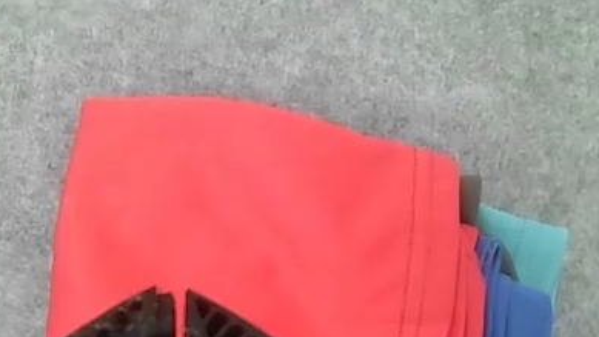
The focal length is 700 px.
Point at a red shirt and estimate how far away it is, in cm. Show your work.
Pixel: (245, 220)
Edge pixels: (65, 186), (481, 330)
Apparent size = √((481 − 65)² + (330 − 186)²) = 440 px
True size ≈ 17.3 cm
Distance from the camera = focal length × true size ÷ apparent size = 700 × 17.3 ÷ 440 = 27.5 cm
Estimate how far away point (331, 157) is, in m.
0.283
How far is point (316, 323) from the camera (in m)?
0.269
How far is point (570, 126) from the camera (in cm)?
36.4
